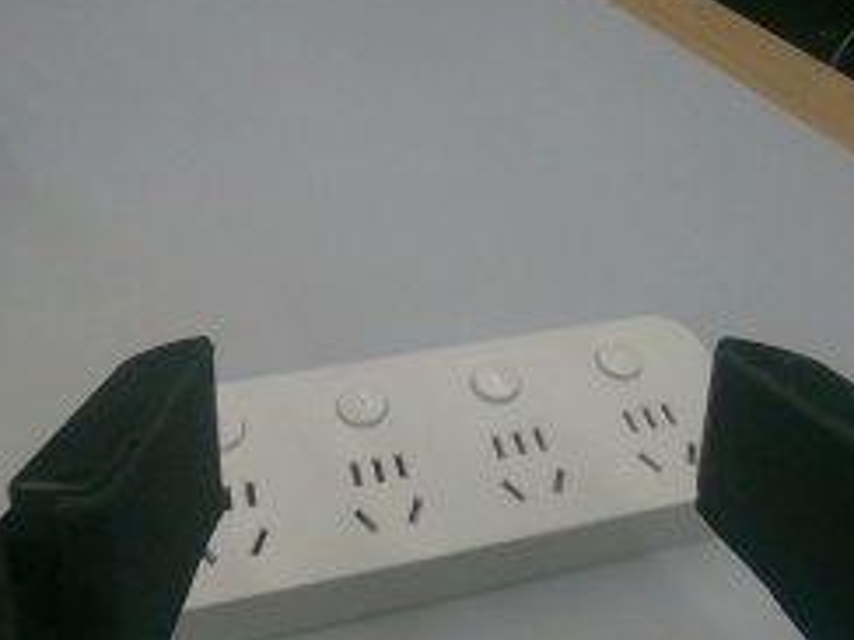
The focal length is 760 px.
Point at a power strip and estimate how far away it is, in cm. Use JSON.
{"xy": [442, 473], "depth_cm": 21.3}
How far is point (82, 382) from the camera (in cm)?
26.7
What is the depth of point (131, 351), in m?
0.277
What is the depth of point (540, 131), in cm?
37.3
